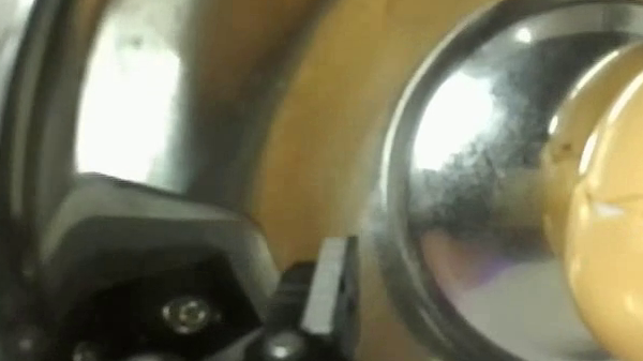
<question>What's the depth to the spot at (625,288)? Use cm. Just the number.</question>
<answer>13.1</answer>
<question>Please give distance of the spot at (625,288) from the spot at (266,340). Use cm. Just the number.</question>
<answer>6.2</answer>
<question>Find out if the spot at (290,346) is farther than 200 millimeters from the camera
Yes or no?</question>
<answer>no</answer>
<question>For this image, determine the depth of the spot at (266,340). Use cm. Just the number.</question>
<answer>11.8</answer>
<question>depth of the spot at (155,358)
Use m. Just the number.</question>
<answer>0.114</answer>
